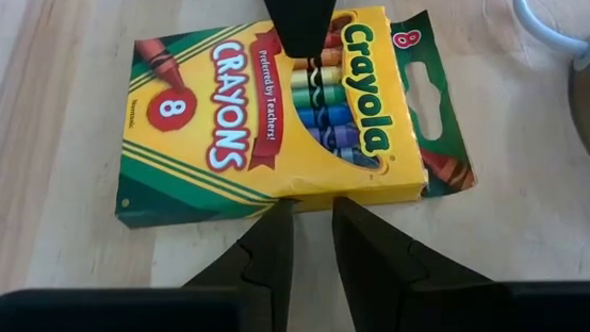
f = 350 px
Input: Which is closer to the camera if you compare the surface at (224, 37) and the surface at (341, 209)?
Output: surface at (341, 209)
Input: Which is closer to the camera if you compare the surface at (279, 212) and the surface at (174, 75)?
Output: surface at (279, 212)
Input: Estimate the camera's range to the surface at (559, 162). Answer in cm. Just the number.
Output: 10.9
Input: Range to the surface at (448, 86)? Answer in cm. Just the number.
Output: 12.2
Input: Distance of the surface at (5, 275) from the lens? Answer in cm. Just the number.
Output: 11.4
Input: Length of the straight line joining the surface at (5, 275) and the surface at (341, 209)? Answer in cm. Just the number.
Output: 11.4
